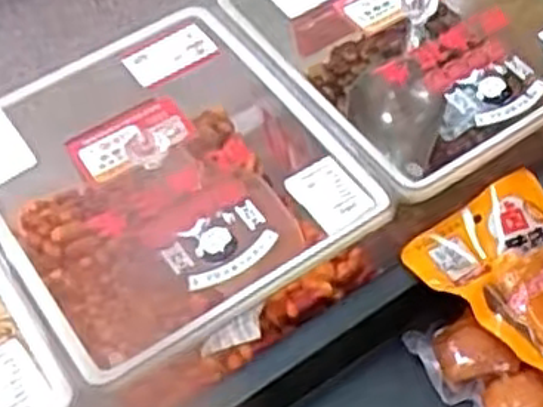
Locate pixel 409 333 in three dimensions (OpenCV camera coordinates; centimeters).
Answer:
(10.2, 9.7, 66.0)

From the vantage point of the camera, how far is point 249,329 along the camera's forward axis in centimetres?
68.7

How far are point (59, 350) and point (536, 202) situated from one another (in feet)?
1.200

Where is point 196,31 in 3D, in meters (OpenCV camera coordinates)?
(-0.060, -0.141, 0.763)

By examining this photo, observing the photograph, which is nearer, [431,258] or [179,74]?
[431,258]

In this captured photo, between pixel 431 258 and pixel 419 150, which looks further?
pixel 419 150

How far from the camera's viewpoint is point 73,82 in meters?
0.773

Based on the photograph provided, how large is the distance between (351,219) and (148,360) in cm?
16.8

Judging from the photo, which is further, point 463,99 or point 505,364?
point 463,99

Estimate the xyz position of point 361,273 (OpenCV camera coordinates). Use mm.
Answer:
(71, 54, 699)

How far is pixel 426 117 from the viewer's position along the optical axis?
0.800m

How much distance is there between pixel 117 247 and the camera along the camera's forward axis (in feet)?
2.595

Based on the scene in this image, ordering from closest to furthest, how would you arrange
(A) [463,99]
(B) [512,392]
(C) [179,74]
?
(B) [512,392]
(A) [463,99]
(C) [179,74]

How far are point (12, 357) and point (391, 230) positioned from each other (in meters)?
0.286

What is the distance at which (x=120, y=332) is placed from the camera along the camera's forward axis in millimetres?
756

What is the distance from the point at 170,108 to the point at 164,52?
5.7 cm

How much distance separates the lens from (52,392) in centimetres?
59.2

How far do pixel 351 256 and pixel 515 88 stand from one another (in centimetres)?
18.4

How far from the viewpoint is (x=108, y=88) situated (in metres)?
0.775

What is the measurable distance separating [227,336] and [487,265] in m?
0.204

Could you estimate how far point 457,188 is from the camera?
69.4 cm

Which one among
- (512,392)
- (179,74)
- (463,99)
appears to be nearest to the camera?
(512,392)

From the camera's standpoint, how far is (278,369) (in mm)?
636
